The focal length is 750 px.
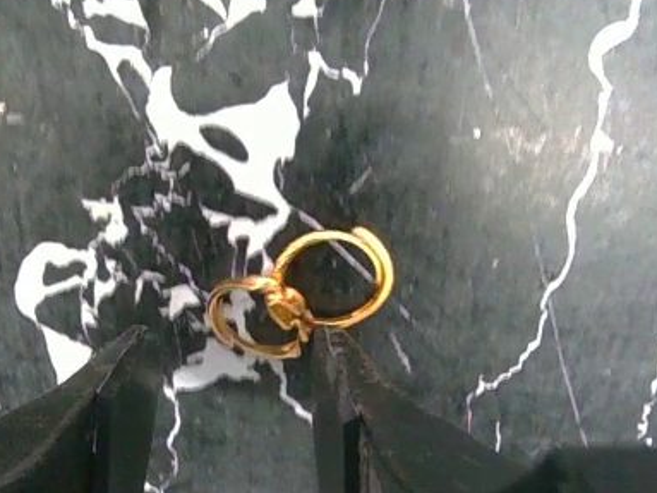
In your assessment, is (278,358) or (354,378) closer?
(354,378)

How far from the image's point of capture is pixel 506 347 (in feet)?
0.492

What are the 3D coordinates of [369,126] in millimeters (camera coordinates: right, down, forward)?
(7, -21, 131)

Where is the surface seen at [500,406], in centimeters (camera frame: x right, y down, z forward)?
(3.5, 3.3, 15.6)

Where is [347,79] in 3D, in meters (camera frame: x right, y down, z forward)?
(0.003, -0.028, 0.128)

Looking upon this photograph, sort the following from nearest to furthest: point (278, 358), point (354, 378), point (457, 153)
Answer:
point (354, 378) < point (457, 153) < point (278, 358)

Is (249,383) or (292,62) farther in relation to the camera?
(249,383)

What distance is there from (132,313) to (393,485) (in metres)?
0.095

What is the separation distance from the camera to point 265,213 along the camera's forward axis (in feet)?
0.460

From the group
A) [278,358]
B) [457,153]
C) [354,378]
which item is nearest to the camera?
[354,378]

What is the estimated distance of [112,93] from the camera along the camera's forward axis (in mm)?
131

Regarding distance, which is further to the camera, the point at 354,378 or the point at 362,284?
the point at 362,284

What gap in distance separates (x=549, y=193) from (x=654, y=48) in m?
0.028

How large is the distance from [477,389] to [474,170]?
48mm

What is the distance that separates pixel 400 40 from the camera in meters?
0.125

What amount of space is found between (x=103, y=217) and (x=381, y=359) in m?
0.063

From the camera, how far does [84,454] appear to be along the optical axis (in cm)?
8.7

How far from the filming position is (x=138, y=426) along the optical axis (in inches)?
4.86

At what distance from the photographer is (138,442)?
4.86 inches

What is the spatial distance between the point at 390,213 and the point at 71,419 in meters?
0.070

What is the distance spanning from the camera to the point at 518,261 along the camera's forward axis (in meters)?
0.141

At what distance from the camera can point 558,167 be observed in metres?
0.133
